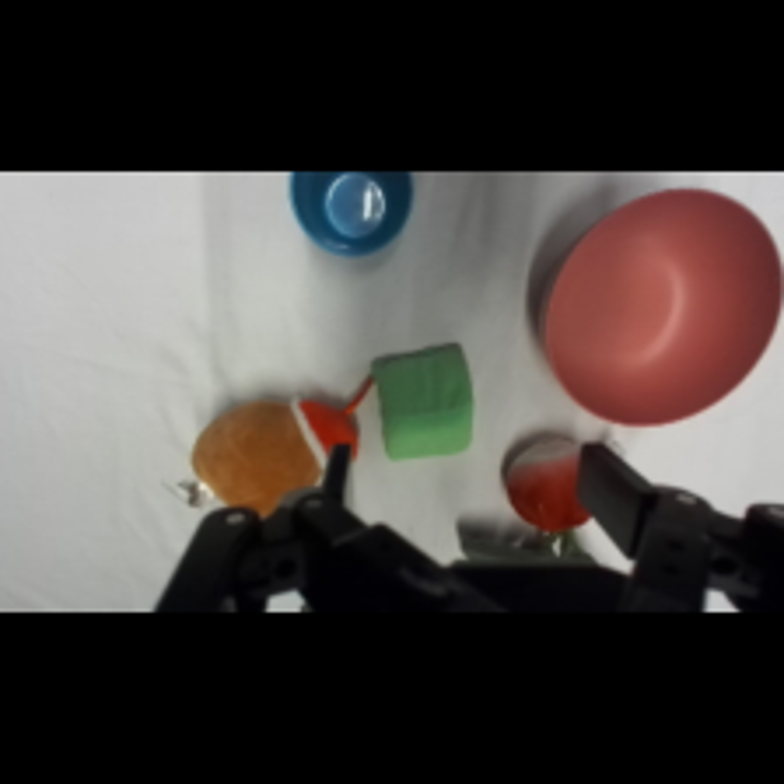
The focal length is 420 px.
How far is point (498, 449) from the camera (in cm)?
41.0
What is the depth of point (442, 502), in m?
0.426
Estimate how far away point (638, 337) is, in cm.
37.4
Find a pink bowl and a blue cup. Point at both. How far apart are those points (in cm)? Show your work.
Pink bowl: at (673, 299), depth ≈ 36.4 cm
Blue cup: at (348, 215), depth ≈ 33.9 cm
Offset in the image plane ≈ 28.4 cm
Depth offset = 36.4 - 33.9 = 2.5 cm
Distance = √(offset in the image plane² + depth offset²) = √(28.4² + 2.5²) = 28.5 cm
